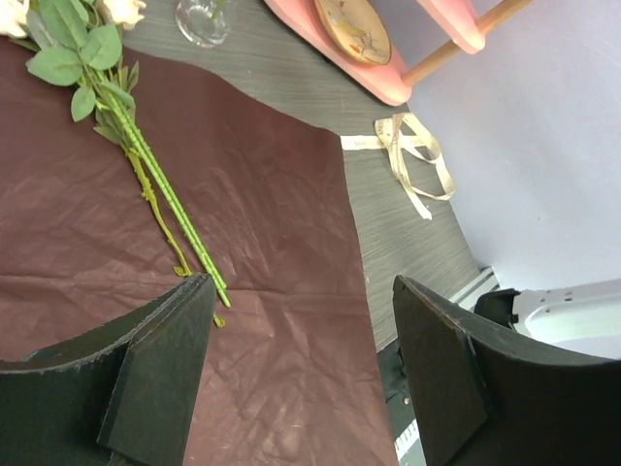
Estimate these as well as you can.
farther from lens, point (137, 279) or point (181, 178)	Point (181, 178).
more remote of point (127, 40) and point (172, 349)	Point (127, 40).
point (141, 381) z distance from camera	3.3 in.
point (385, 330) vs point (584, 236) farther	Point (584, 236).
